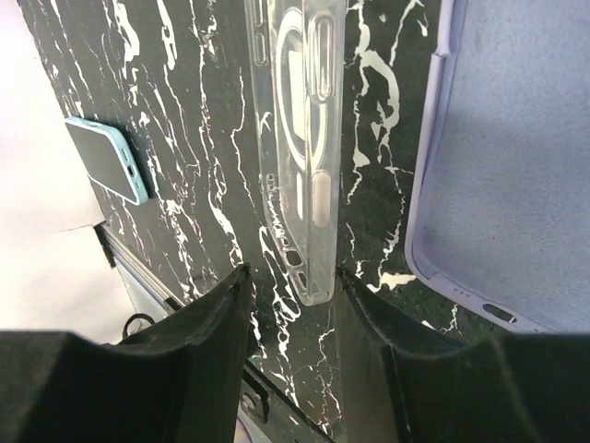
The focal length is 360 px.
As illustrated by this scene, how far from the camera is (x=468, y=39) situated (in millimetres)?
99

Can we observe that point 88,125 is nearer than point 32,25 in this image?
Yes

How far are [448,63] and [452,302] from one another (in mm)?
93

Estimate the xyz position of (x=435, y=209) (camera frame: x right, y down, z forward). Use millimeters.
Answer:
(51, -6, 130)

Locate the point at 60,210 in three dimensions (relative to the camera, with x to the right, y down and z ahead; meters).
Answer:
(-0.354, -0.022, 0.538)

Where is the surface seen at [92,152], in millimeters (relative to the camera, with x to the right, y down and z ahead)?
(-212, -76, 375)

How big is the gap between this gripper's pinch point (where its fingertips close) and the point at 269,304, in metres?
0.131

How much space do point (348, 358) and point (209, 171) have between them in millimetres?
172

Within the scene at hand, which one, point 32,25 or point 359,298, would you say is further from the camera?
point 32,25

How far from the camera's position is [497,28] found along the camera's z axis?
0.093m

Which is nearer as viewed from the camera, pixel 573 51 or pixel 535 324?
pixel 573 51

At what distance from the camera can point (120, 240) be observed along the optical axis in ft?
1.803

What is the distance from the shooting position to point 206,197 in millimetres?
264

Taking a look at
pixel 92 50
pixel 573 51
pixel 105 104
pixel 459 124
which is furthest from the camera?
pixel 105 104

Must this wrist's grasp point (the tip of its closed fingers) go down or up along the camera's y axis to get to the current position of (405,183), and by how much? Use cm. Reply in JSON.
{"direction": "up", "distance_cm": 3.6}

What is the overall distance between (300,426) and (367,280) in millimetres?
254

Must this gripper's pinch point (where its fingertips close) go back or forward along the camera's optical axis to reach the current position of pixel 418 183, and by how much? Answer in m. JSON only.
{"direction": "back", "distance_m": 0.025}

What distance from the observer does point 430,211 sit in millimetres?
132

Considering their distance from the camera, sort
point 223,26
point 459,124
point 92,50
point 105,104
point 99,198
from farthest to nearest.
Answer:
point 99,198, point 105,104, point 92,50, point 223,26, point 459,124

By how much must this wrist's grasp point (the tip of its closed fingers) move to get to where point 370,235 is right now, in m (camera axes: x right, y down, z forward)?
(0.036, -0.015, 0.016)

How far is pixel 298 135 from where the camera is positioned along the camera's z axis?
0.153 meters

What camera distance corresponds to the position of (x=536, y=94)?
9.4 cm

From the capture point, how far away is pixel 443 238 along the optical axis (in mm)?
134

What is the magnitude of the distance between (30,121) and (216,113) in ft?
1.290

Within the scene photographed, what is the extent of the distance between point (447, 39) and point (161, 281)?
452 millimetres

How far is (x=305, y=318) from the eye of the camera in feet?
0.799

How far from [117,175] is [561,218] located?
35.5 cm
